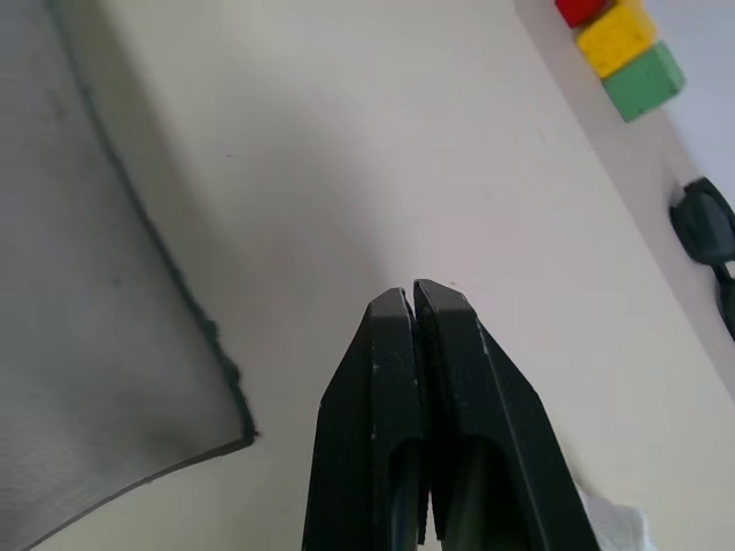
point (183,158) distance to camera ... 13.9 centimeters
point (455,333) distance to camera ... 7.0 centimeters
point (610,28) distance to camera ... 37.7 centimeters
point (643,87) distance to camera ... 39.0 centimeters
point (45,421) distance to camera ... 9.3 centimeters
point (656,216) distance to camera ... 38.0 centimeters
